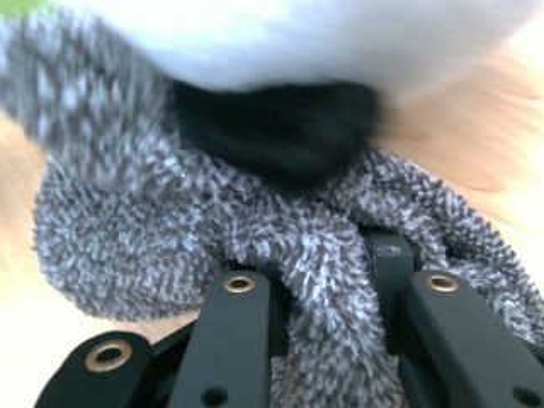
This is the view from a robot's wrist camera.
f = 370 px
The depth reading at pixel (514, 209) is 6.2 in.
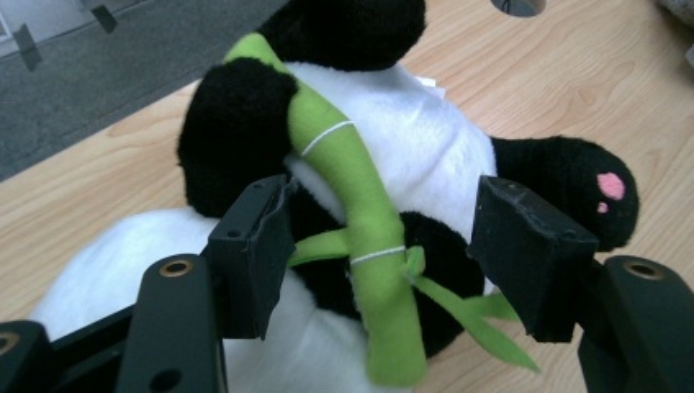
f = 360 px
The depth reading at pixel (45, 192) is 9.0 in.
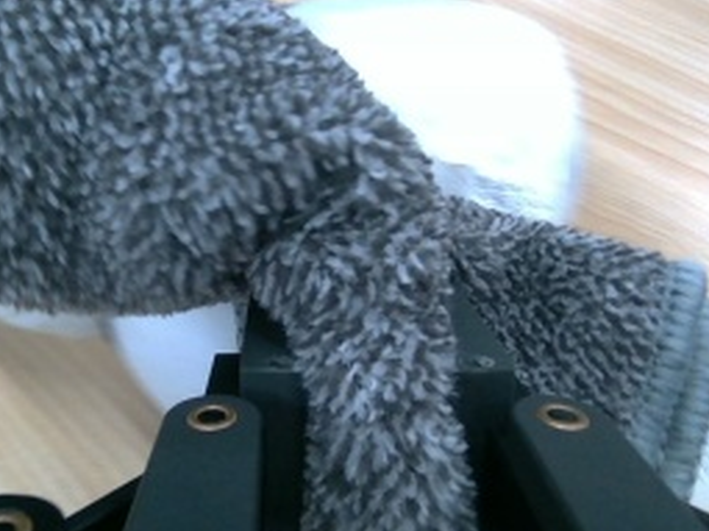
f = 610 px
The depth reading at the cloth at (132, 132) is 3.2 in.
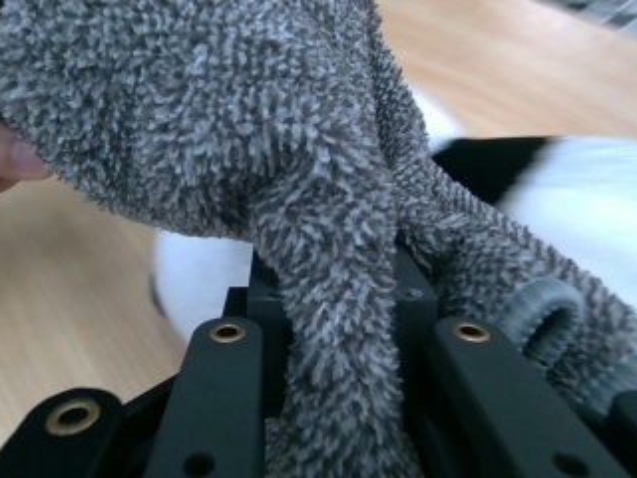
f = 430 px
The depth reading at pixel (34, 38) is 2.9 in.
